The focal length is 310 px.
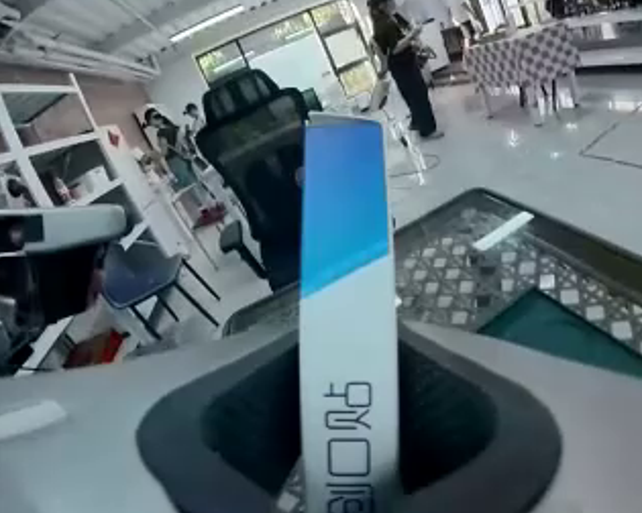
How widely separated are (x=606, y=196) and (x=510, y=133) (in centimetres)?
126.9

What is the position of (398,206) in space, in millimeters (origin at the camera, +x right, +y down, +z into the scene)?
(569, -355, 2193)

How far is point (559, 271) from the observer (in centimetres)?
37.5

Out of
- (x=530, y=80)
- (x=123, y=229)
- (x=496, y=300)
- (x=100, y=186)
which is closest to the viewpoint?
(x=123, y=229)

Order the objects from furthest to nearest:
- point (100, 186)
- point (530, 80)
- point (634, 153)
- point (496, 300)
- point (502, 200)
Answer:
point (100, 186)
point (530, 80)
point (634, 153)
point (502, 200)
point (496, 300)

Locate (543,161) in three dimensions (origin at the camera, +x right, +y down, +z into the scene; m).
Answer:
(1.469, -0.553, 1.650)

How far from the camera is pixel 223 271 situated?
2.55 metres

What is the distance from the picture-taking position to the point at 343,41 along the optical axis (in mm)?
4005

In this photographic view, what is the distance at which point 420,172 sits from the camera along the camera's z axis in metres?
2.42

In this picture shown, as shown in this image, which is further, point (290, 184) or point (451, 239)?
point (290, 184)

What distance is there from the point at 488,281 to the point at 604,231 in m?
1.18

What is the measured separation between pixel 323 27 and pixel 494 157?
3646mm

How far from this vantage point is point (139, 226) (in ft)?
8.17

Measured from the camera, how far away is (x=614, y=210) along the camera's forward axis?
1077mm

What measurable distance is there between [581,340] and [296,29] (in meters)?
5.15

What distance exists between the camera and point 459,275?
480mm

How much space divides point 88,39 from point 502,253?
15.957 feet

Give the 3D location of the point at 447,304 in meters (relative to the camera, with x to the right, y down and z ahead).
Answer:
(0.188, 0.079, 0.453)

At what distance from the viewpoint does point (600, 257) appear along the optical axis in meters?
0.34

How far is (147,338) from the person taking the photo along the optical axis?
6.514 feet

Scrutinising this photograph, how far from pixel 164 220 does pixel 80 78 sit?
7.743ft

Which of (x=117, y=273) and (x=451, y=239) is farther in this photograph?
(x=117, y=273)

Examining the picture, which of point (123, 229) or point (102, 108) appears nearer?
point (123, 229)
